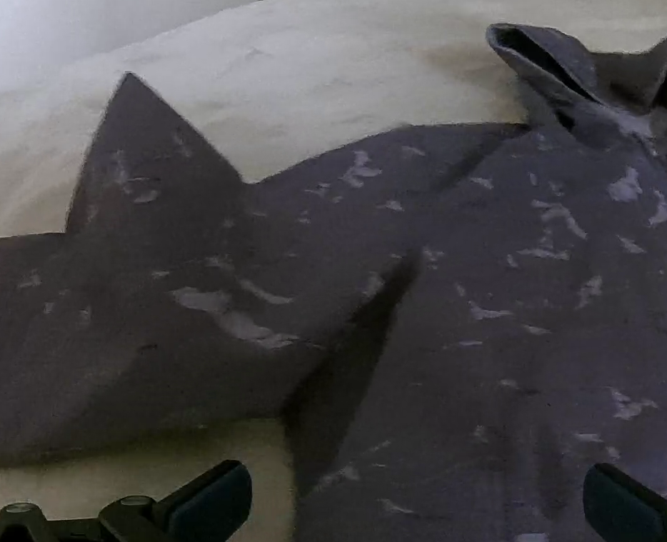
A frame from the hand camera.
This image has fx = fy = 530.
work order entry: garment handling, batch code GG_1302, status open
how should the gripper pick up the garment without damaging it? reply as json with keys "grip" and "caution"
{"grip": "pinch a fold of the fabric gently and lift slowly", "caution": "don't yank it or snag the cloth underneath"}
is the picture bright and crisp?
no, it's dim and a bit grainy
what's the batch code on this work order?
GG_1302
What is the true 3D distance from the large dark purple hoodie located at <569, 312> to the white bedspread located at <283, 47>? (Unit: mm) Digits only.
438
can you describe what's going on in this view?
a dark garment with a scattered lighter pattern is spread out over a pale, soft-looking surface. part of it sticks up in a pointed fold on the left, and there's an opening that looks like a collar or hood at the upper right. two dark gripper fingers poke in along the bottom edge.
